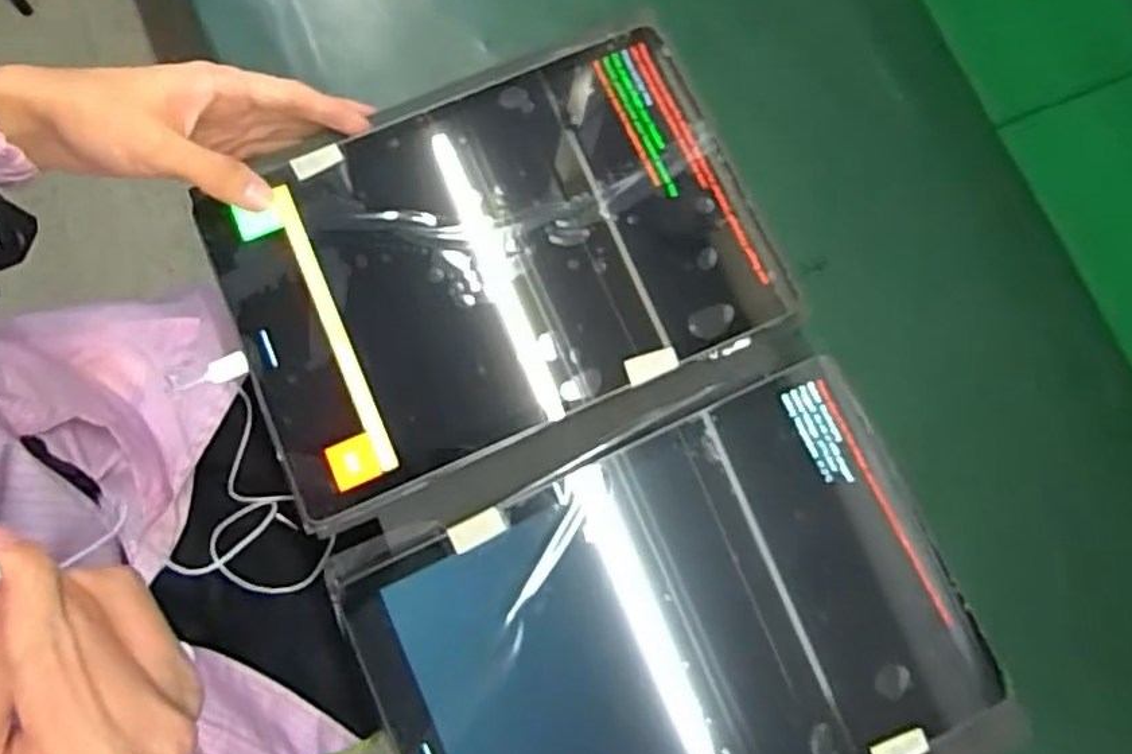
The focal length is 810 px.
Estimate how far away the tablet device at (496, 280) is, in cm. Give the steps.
Opposite edges: (254, 393), (738, 182)
True size ≈ 25.6 cm
Size in pixels = √((738 - 254)² + (393 - 182)²) = 528 px
Distance = focal length · true size / size in pixels = 810 · 25.6 / 528 = 39.3 cm
